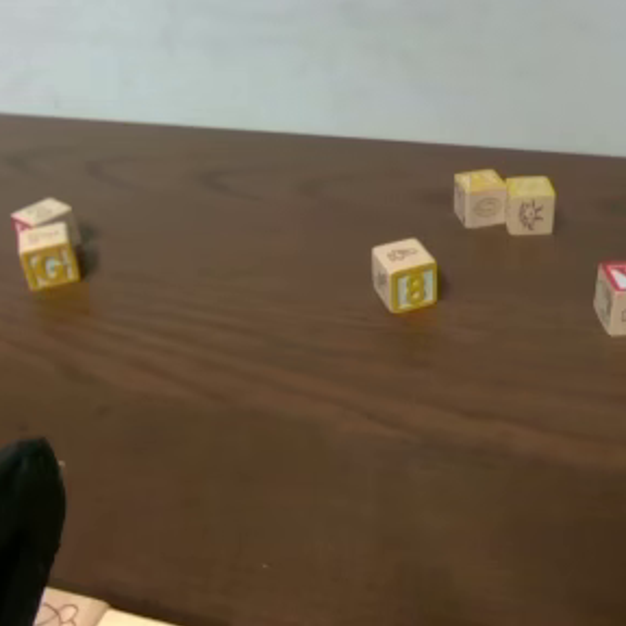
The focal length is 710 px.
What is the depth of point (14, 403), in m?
0.36
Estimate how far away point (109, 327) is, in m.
0.41
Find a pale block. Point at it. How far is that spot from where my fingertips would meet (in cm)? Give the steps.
Where the fingertips would meet: at (394, 495), depth ≈ 9.5 cm
Pale block: at (481, 192), depth ≈ 48.1 cm
Ahead = object depth - fingertip depth = 48.1 - 9.5 = 38.6 cm
Right of the fingertips ≈ 5.8 cm
Down from the fingertips ≈ -6.5 cm
Total distance = √(ahead² + right² + down²) = √(38.6² + 5.8² + (-6.5)²) = 39.6 cm
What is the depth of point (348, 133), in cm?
64.6
